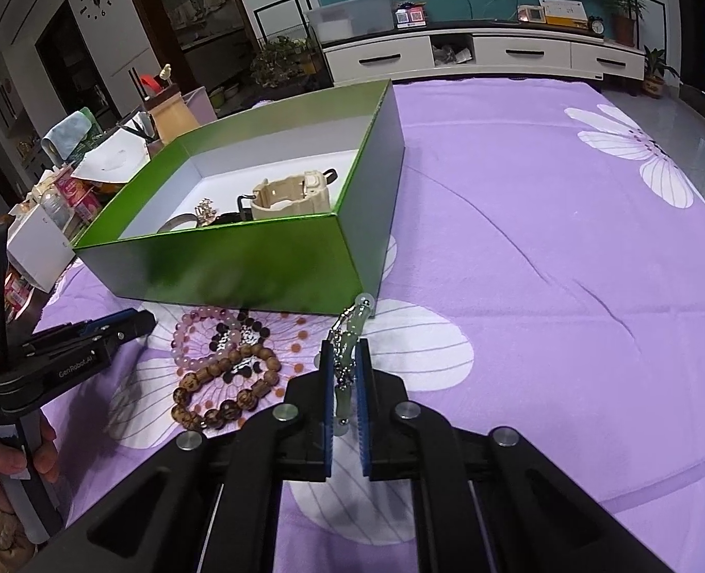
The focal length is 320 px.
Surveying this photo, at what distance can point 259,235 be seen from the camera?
0.141 meters

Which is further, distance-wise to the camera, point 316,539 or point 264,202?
point 264,202

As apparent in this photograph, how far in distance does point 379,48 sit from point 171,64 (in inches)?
71.56

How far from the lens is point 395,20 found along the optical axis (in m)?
1.290

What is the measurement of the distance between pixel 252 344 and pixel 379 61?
181.1cm

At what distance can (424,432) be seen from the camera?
2.67 inches

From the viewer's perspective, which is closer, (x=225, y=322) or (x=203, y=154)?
(x=225, y=322)

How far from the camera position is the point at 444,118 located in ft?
1.058

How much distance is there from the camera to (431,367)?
15.2 centimetres

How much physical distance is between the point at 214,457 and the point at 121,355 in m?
0.218

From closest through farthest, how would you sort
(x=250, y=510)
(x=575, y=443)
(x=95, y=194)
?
(x=250, y=510)
(x=575, y=443)
(x=95, y=194)

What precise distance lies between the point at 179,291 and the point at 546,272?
0.815 feet

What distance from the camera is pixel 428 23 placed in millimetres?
1328

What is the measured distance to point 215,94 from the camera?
2.651 metres

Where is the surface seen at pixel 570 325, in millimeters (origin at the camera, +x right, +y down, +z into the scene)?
(118, 23, 142)

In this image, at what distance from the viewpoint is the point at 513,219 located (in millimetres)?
199

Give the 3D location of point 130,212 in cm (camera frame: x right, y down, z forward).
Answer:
(-24.2, -7.8, 27.7)
